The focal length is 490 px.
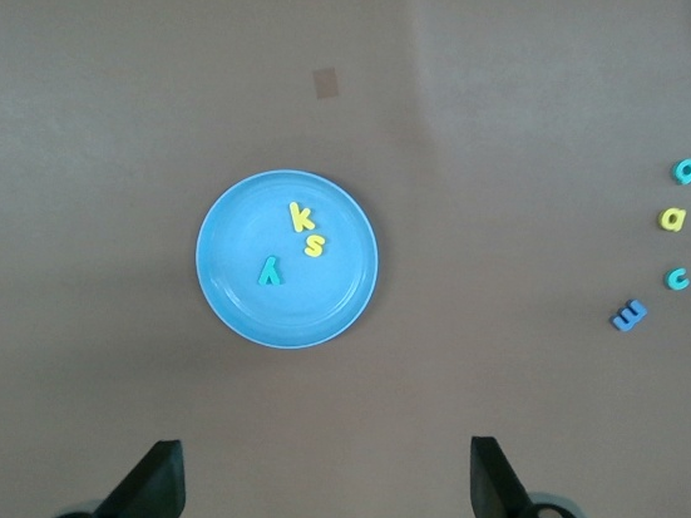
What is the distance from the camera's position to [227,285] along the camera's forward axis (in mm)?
552

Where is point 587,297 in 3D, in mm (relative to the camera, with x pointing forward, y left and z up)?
(562, -286, -46)

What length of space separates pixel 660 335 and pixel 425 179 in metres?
0.343

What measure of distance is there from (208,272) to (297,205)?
124 millimetres

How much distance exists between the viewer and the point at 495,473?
123 millimetres

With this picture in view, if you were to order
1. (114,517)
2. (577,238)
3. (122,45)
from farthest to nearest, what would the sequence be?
(577,238) > (122,45) > (114,517)

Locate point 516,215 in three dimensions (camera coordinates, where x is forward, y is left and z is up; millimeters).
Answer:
(546, -194, 50)

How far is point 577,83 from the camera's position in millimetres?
520

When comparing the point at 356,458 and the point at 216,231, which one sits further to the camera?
the point at 356,458

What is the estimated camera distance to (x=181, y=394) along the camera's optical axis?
1.923ft

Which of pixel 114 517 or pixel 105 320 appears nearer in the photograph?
pixel 114 517

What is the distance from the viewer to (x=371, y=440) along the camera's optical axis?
596mm

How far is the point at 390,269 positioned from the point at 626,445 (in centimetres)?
37.9

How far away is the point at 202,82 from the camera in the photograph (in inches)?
20.57

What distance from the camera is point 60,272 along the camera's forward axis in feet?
1.840

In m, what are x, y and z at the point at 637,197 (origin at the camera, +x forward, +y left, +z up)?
(0.541, -0.333, 0.070)

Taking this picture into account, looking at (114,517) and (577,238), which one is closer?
(114,517)

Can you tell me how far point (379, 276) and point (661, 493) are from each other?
0.467m

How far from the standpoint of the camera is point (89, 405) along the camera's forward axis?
590mm

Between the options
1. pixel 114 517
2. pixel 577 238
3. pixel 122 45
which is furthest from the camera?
pixel 577 238

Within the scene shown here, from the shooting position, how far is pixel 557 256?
1.818 feet

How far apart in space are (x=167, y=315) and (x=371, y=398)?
0.260m

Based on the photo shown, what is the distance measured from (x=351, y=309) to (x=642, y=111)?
39.0 centimetres
